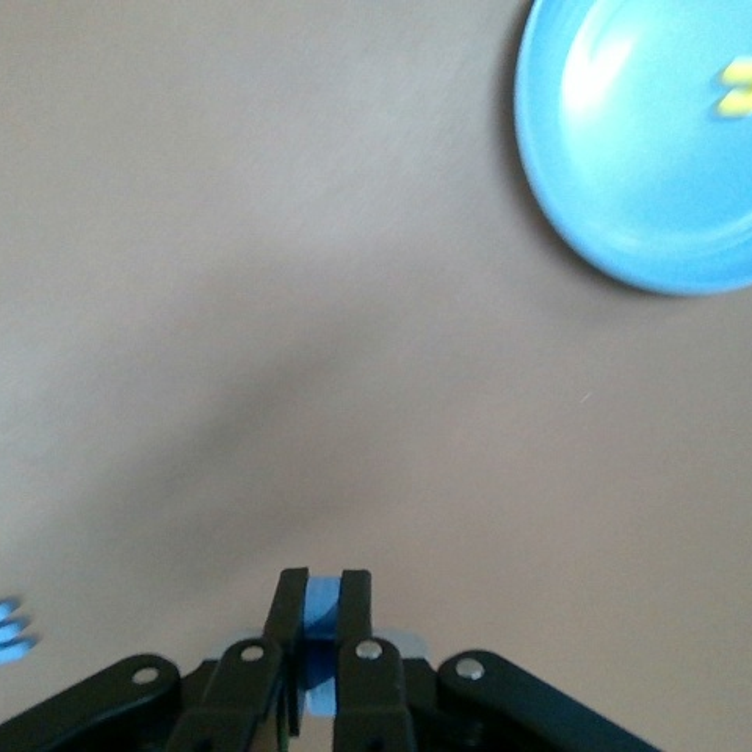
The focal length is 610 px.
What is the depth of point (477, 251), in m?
0.33
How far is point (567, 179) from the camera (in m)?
0.30
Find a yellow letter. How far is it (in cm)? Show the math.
Pixel: (749, 86)
Edge pixels: (742, 116), (750, 59)
Apparent size = √((750 − 742)² + (116 − 59)²) = 58 px
Physical size ≈ 2.8 cm
Distance = focal length × physical size / apparent size = 610 × 2.8 / 58 = 29.4 cm
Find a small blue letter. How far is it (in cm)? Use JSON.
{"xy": [317, 619], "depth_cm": 13.7}
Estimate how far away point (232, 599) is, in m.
0.37
